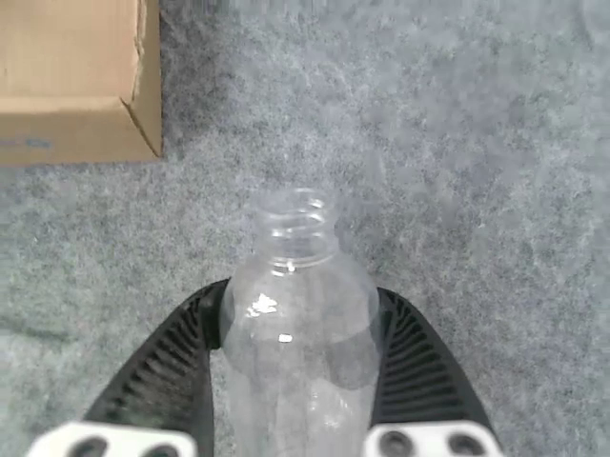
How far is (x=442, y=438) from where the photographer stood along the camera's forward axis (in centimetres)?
7.5

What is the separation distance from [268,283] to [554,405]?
162mm

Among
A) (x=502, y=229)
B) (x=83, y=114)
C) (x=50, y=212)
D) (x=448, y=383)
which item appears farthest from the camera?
(x=502, y=229)

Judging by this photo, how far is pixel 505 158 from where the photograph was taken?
224mm

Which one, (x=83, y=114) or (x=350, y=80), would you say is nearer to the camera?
(x=83, y=114)

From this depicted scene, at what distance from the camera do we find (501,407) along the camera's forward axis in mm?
199

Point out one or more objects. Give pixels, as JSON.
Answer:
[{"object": "clear bottle", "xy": [300, 333]}]

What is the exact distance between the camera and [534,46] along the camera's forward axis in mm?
241

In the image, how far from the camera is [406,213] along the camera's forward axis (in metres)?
0.211

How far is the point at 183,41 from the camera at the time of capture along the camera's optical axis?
0.694 feet

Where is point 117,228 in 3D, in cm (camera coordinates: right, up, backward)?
(-8.7, 0.1, -19.0)

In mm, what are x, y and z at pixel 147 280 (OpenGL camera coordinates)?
(-73, -22, -188)

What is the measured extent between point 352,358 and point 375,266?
86 millimetres

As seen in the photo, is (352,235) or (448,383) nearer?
(448,383)

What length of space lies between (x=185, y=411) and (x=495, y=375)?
0.538ft

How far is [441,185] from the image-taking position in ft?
0.711

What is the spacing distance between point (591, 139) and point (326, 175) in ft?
0.486

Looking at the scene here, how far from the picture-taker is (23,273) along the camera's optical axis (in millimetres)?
181
